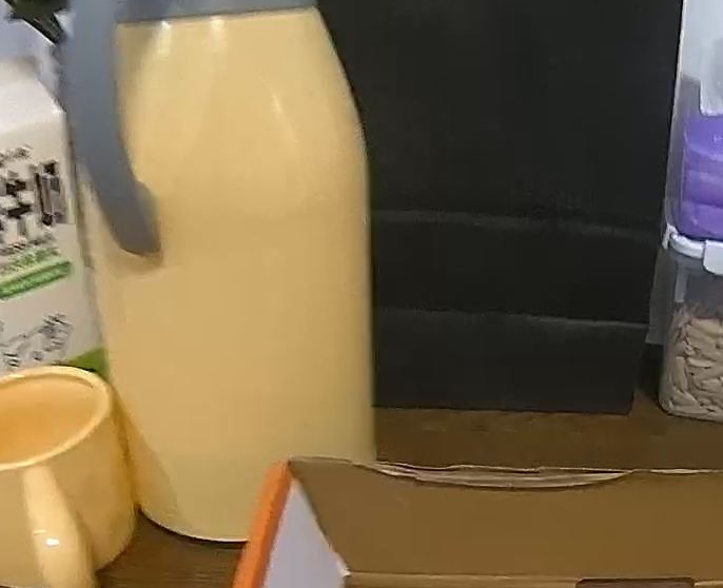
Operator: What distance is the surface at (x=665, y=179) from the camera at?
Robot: 43.4 cm
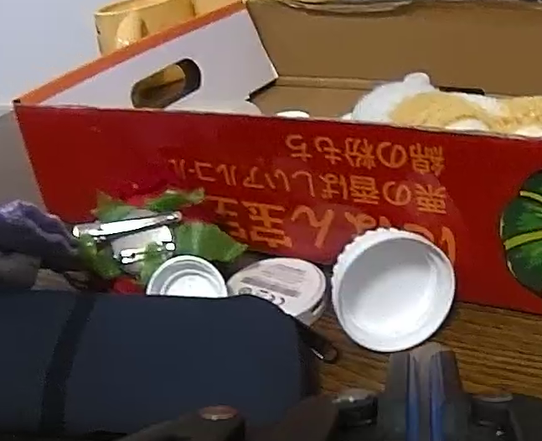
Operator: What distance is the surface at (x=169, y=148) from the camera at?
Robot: 25.9 cm
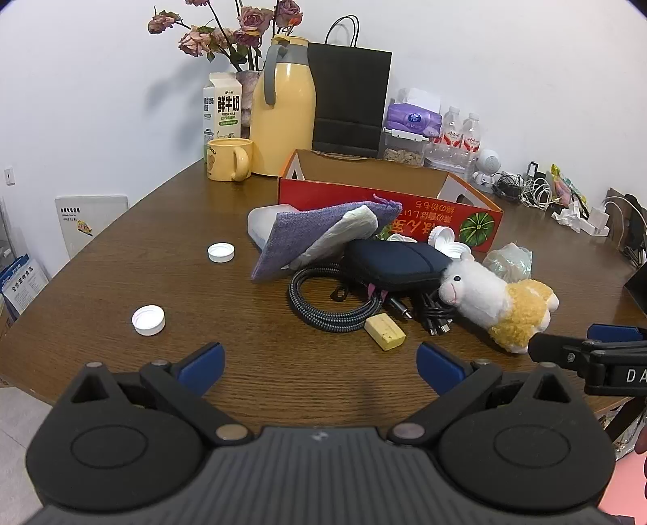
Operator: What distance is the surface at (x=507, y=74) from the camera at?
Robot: 66.0 cm
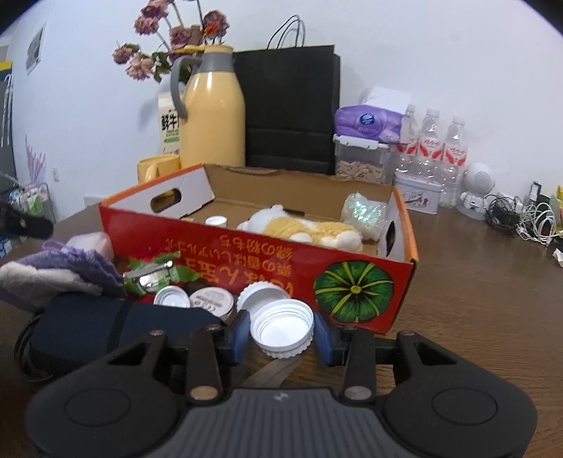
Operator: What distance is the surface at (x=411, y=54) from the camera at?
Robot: 42.9 cm
